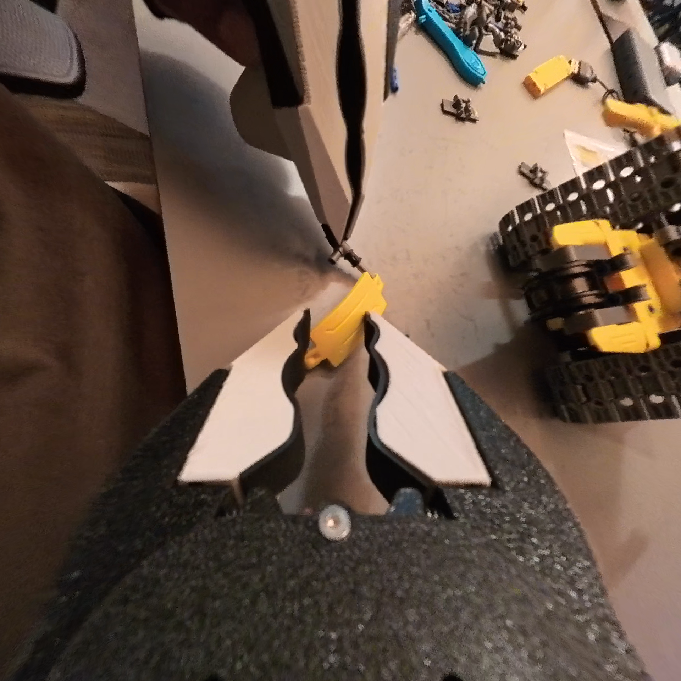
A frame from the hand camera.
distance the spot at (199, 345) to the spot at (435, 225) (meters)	0.178
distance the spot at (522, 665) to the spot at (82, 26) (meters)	1.416
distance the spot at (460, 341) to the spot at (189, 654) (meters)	0.189
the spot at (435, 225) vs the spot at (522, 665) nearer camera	spot at (522, 665)
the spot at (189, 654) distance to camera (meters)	0.038
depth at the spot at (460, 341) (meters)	0.193
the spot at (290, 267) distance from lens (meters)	0.163
